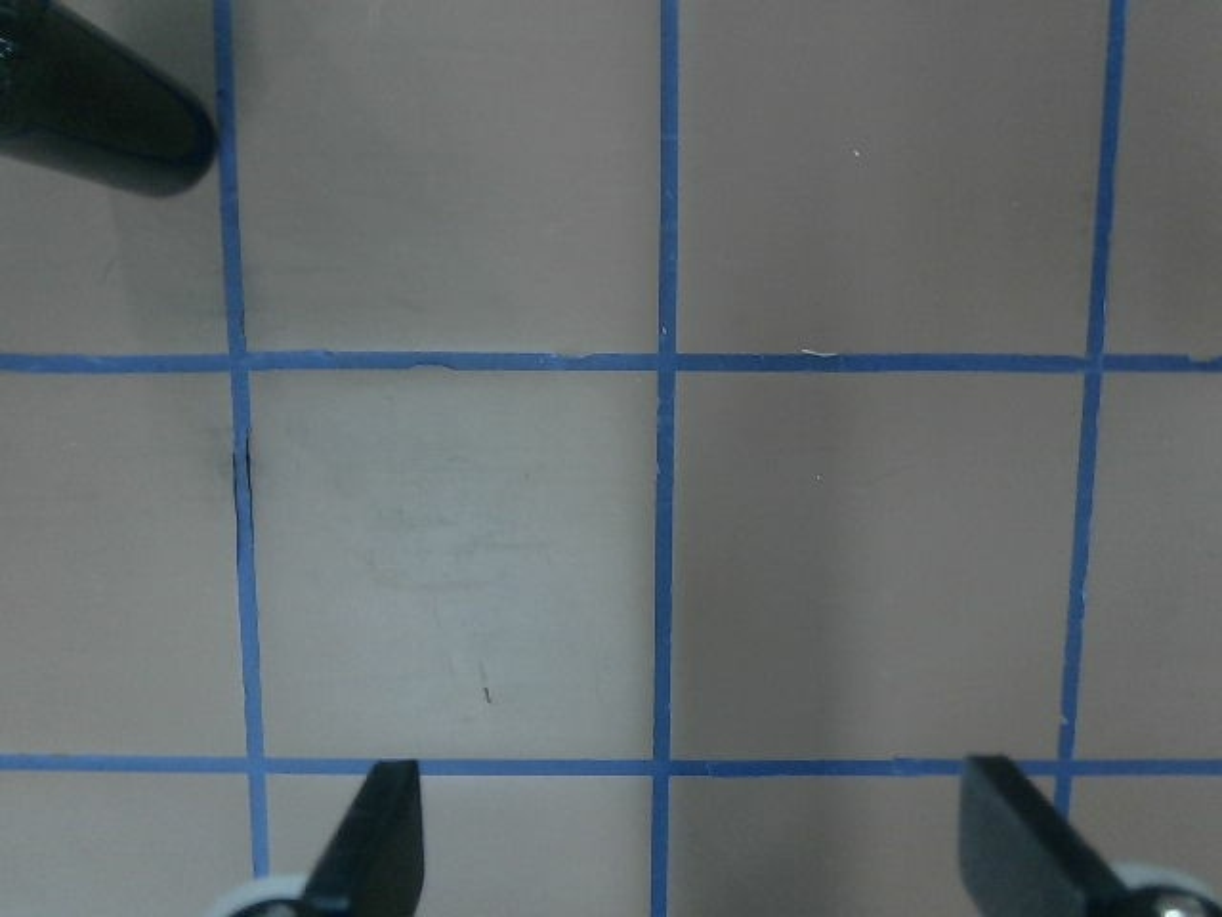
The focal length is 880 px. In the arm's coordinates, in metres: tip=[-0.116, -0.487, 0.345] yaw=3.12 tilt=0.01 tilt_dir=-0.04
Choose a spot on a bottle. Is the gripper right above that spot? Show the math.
Bottle: at (86, 109)
Where the gripper would land: (642, 497)
Offset right in the picture: about -0.243 m
Offset up in the picture: about 0.187 m
Picture right, in the arm's axes = (cos(yaw), sin(yaw)) = (cos(3.12), sin(3.12)) = (-1.000, 0.022)
Picture up, in the arm's axes = (-sin(yaw), cos(yaw)) = (-0.022, -1.000)
Move = offset right * picture right + offset up * picture up = -0.243 * (-1.000, 0.022) + 0.187 * (-0.022, -1.000) = (0.239, -0.192) m
New position = tip + move = (-0.116, -0.487) + (0.239, -0.192) = (0.123, -0.679) m
Length of the move = sqrt(0.239^2 + (-0.192)^2) = 0.307 m
Lined up (within 0.02 m)? 0.307 >= 0.02, so no
